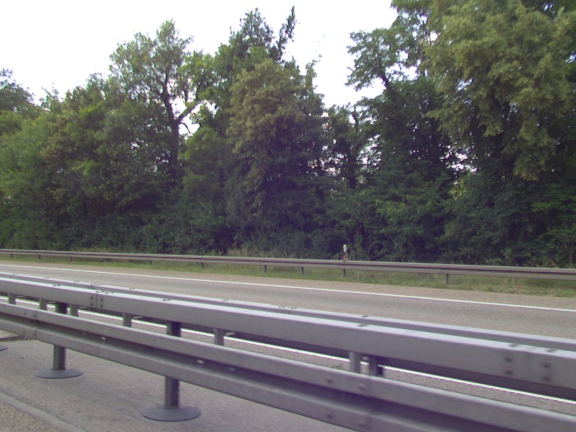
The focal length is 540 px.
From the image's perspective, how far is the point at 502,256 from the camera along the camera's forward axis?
1988 cm

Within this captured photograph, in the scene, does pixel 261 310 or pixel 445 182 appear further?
pixel 445 182

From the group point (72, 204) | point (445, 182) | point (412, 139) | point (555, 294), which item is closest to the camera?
point (555, 294)

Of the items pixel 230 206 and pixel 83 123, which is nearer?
pixel 230 206

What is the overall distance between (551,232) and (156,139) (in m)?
23.2

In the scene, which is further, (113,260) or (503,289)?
(113,260)

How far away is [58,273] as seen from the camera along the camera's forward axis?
26145 millimetres

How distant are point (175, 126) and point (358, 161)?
14.8 metres

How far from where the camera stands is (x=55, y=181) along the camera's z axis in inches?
1386

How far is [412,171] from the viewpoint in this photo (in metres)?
22.6

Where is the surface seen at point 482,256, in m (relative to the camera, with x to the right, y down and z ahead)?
(7.08, 1.44, 19.81)

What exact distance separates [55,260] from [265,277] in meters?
19.4

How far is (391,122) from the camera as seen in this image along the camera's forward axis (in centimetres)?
2269

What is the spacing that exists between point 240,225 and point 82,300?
17.1 m

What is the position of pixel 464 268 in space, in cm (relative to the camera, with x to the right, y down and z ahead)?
(665, 191, 2032)

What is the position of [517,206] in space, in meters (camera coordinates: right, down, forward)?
(7.79, -0.32, 18.48)

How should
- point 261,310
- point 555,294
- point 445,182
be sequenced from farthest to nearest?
point 445,182, point 555,294, point 261,310

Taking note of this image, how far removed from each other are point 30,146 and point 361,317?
3240 cm

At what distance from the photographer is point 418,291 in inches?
664

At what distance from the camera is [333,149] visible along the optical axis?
27.1m

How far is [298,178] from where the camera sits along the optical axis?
83.7 feet

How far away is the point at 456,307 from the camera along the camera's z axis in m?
13.4

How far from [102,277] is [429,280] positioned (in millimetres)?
13795
